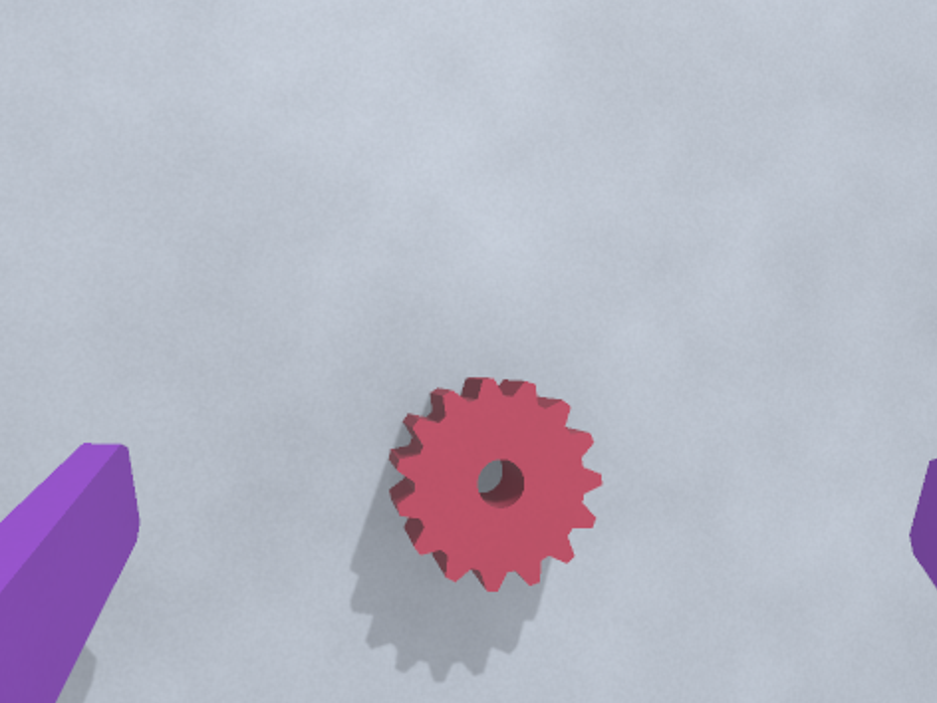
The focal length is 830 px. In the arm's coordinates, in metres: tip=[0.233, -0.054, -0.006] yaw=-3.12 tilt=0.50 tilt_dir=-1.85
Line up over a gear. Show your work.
Gear: at (521, 495)
Where the gripper would land: (480, 464)
Gap right in the picture ≈ 0.003 m
Gap up in the picture ≈ -0.003 m
Picture right, in the arm's axes = (cos(yaw), sin(yaw)) = (cos(-3.12), sin(-3.12)) = (-1.000, -0.022)
Picture up, in the arm's axes = (-sin(yaw), cos(yaw)) = (0.022, -1.000)
Move = gap right × picture right + gap up × picture up = 0.003 × (-1.000, -0.022) + (-0.003) × (0.022, -1.000) = (-0.003, 0.003) m
Target = tip + move = (0.233, -0.054) + (-0.003, 0.003) = (0.230, -0.051) m
Length of the move = √((-0.003)² + 0.003²) = 0.004 m
Already lined up (within 0.02 m)? 0.004 < 0.02, so yes
